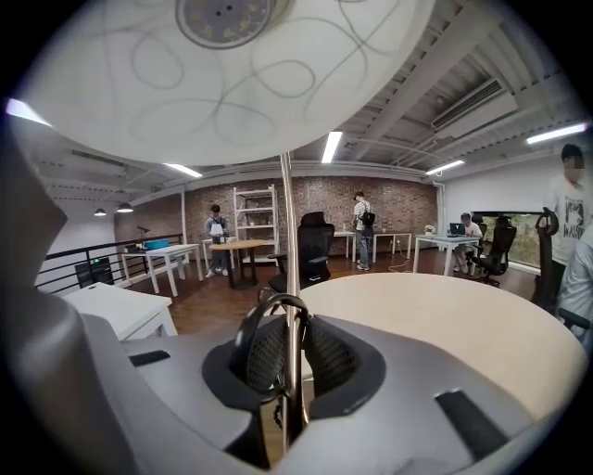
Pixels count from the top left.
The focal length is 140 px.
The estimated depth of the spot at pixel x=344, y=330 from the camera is 0.2 feet.
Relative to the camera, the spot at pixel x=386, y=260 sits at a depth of 11.2 feet.
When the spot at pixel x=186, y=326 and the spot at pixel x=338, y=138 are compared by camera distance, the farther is the spot at pixel x=338, y=138.
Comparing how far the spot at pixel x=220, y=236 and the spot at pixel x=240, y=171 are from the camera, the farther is the spot at pixel x=240, y=171.
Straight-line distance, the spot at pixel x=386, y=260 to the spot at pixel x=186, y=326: 14.1 feet.
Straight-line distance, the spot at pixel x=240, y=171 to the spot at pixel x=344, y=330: 14.2 feet.
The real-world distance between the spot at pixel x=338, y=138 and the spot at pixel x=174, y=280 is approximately 13.9 feet.
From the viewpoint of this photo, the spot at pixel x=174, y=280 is 7.9 feet away.
